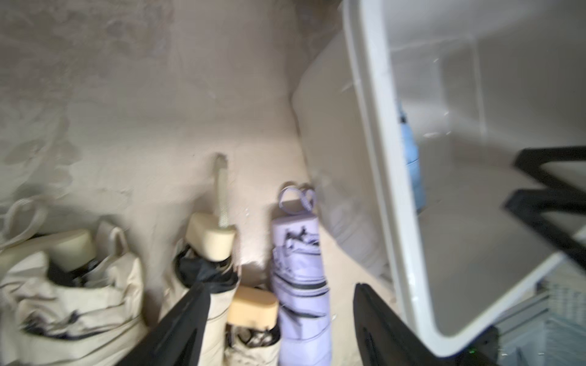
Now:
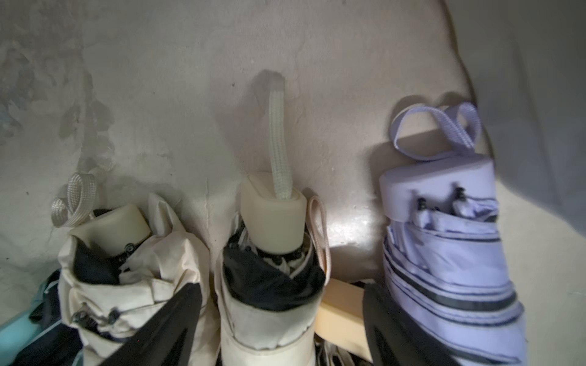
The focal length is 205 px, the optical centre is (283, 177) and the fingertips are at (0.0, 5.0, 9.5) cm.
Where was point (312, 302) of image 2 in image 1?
[232, 289]
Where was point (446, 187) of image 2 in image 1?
[299, 228]
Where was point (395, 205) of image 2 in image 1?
[278, 236]
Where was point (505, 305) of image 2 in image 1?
[321, 286]
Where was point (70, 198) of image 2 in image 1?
[8, 220]
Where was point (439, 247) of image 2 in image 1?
[294, 257]
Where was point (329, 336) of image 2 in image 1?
[236, 319]
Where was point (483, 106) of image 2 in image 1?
[316, 192]
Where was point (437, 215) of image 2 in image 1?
[294, 241]
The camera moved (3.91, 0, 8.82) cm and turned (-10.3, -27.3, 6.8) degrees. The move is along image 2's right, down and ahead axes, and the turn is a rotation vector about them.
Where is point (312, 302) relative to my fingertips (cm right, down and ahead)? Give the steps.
Same point in image 1: (232, 289)
Lens distortion: small, but non-square pixels can throw off triangulation
Depth ≈ 9.6 cm
Right of the camera ≈ 1.3 cm
Down from the camera ≈ 5.5 cm
Offset = (right, down, depth) − fingertips = (1.3, 5.5, 9.6) − (0.0, 5.0, 9.5) = (1.3, 0.5, 0.1) cm
Between the fingers? yes
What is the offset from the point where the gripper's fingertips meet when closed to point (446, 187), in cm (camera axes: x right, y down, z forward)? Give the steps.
Same point in image 1: (299, 228)
Lens distortion: small
Corrected for the turn = (299, 228) rotated by (10.3, 27.3, -6.8) degrees = (413, 186)
Disparity in x = 413 − 446 = -33 px
Pixels from centre = 413 − 283 = 130 px
Depth = (focal length × move right − pixels from centre × move ahead) ÷ disparity = (205 × 3.91 − 130 × 8.82) ÷ (-33) = (801.55 − 1146.6) ÷ (-33) = -345.05 ÷ (-33) = 10.5 cm
Right of the camera = (x − centre x) × depth ÷ focal length = (446 − 283) × 10.5 ÷ 205 = 8.3 cm
Down from the camera = (y − centre y) × depth ÷ focal length = (187 − 177) × 10.5 ÷ 205 = 0.5 cm
Offset = (right, down, depth) − fingertips = (8.3, 0.5, 10.5) − (0.0, 5.0, 9.5) = (8.3, -4.5, 1.0) cm
Between the fingers? no
